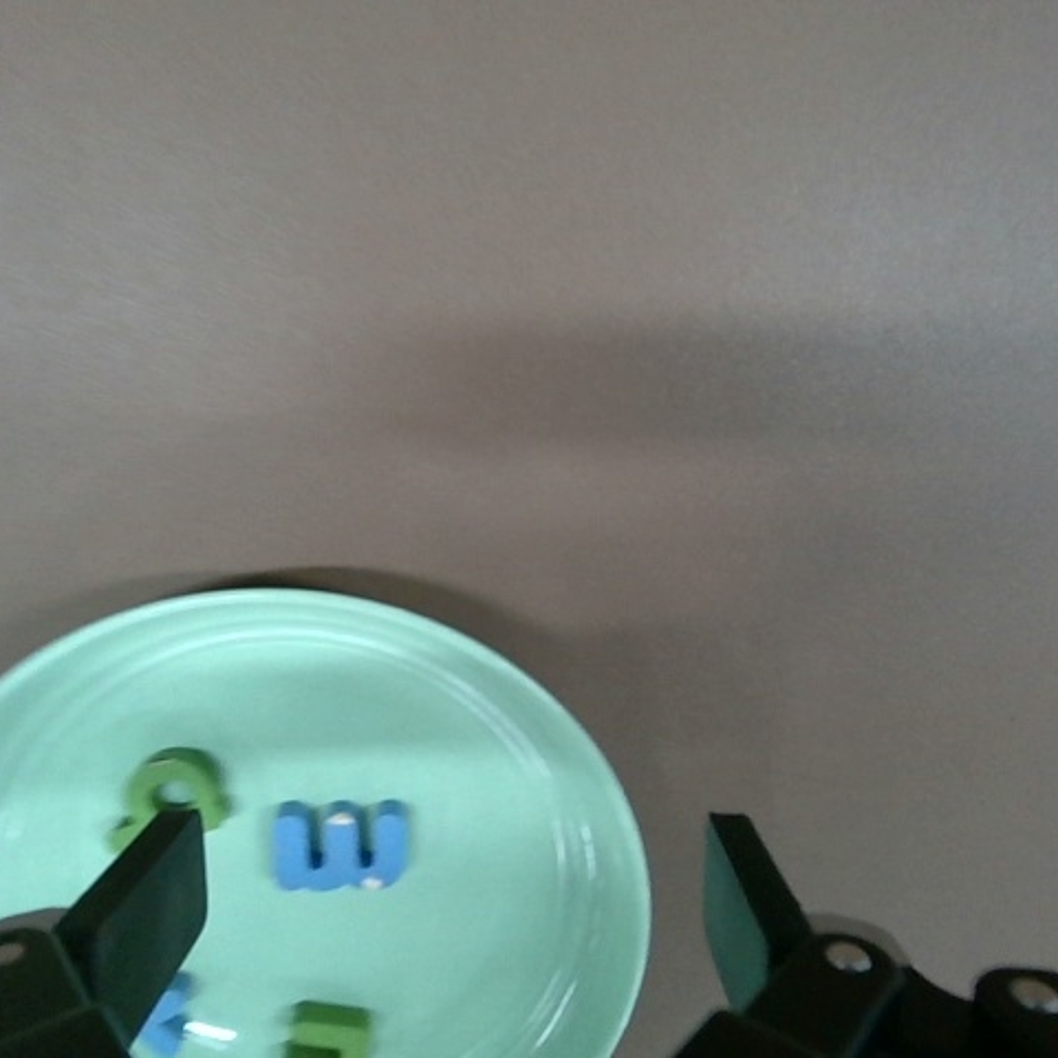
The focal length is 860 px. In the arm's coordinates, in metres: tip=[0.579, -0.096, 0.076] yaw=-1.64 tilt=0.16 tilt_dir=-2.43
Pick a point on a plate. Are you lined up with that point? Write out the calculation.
Plate: at (556, 759)
Going straight down, the gripper lands at: (440, 711)
Offset right in the image ≈ 0.031 m
Offset up in the image ≈ -0.013 m
Image right, in the arm's axes = (cos(yaw), sin(yaw)) = (cos(-1.64), sin(-1.64)) = (-0.069, -0.998)
Image up, in the arm's axes = (-sin(yaw), cos(yaw)) = (0.998, -0.069)
Move = offset right · image right + offset up · image up = 0.031 · (-0.069, -0.998) + (-0.013) · (0.998, -0.069) = (-0.015, -0.030) m
Goal = tip + move = (0.579, -0.096) + (-0.015, -0.030) = (0.564, -0.126) m
Distance to move = √((-0.015)² + (-0.030)²) = 0.034 m
Lined up (within 0.02 m)? 0.034 ≥ 0.02, so no
